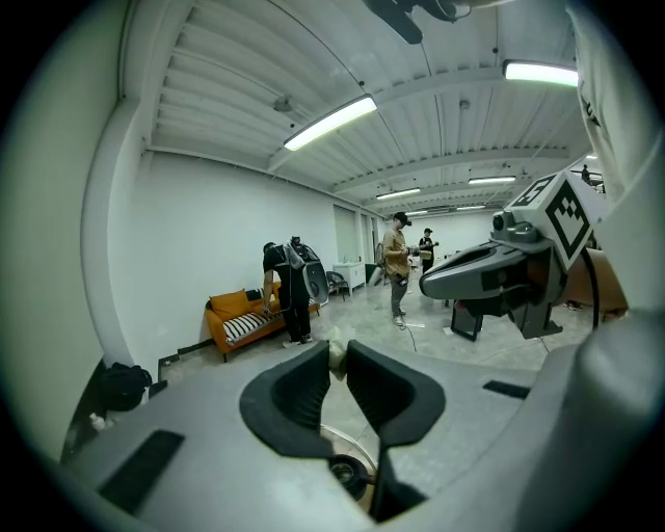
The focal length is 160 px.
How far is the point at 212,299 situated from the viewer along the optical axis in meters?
1.810

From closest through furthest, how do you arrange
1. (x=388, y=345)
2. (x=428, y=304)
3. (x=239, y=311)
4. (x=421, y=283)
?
1. (x=421, y=283)
2. (x=388, y=345)
3. (x=239, y=311)
4. (x=428, y=304)

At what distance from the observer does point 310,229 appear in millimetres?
3736

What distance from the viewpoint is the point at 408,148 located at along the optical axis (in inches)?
92.43

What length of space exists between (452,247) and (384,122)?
17.054 ft

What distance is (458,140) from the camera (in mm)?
1893

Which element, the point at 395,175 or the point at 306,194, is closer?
the point at 395,175

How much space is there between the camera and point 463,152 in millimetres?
2185

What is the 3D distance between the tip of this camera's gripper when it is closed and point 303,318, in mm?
2046

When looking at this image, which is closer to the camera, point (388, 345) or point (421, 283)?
point (421, 283)

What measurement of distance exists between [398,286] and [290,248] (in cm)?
163.9

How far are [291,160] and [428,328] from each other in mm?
3749

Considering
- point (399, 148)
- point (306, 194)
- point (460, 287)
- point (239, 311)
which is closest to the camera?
point (460, 287)

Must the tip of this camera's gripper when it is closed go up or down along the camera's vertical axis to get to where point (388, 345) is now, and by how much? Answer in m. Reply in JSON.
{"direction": "down", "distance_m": 0.963}

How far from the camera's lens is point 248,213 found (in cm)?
249.8

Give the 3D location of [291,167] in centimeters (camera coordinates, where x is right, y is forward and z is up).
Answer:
(-90.0, 292.4, 202.5)

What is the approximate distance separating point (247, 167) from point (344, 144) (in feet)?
5.851

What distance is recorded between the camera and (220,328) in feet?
4.961

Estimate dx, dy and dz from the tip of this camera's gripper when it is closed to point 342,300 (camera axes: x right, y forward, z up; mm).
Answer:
(181, 3668, -832)

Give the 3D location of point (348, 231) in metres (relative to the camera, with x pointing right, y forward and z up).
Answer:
(0.469, 5.192, 1.125)

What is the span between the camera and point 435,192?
13.548 ft

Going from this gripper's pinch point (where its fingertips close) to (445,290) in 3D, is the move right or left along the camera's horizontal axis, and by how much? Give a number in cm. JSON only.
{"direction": "right", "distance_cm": 10.3}

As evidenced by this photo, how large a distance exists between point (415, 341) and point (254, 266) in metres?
2.748

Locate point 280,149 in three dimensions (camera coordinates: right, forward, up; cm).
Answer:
(-92.9, 225.1, 197.2)

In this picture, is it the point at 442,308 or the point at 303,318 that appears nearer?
the point at 303,318

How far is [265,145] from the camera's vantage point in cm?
208.7

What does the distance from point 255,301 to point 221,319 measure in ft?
1.976
